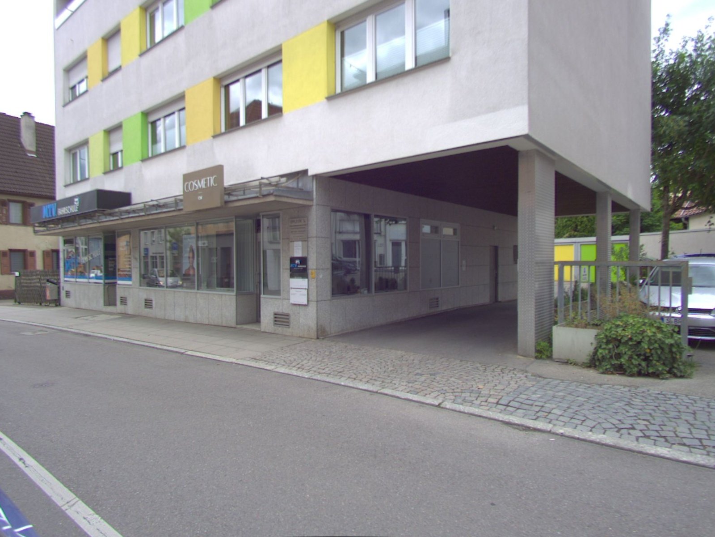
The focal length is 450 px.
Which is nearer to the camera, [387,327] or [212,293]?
[387,327]

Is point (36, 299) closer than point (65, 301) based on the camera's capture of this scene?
No

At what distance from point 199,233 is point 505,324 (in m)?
7.81

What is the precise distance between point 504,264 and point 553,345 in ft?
31.5

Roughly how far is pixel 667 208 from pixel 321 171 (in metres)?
15.1

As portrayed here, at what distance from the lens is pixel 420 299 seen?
11.7m

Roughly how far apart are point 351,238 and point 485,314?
4417 mm

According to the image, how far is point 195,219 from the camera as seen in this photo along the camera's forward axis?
11264 mm

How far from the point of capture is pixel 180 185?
37.9ft

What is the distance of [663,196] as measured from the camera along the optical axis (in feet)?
57.3

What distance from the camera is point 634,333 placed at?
5.83 m

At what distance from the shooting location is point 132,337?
30.8 feet

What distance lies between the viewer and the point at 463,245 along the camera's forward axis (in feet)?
44.7

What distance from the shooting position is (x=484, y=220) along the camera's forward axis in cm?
1485

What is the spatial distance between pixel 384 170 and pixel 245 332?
4414 mm

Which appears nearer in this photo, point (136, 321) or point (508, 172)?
point (508, 172)

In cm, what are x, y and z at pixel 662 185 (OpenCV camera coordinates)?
(1156, -303, 1735)

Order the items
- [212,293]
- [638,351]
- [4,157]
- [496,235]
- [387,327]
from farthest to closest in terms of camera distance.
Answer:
[4,157] → [496,235] → [212,293] → [387,327] → [638,351]

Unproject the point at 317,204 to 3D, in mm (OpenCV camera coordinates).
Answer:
(-779, -1213, 8691)

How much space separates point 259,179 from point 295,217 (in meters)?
1.04

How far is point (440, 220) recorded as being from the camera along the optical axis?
40.9ft

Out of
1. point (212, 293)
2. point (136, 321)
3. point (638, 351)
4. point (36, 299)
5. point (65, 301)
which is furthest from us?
point (36, 299)

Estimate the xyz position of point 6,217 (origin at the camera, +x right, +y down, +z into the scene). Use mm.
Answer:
(-19657, -2754, 24267)
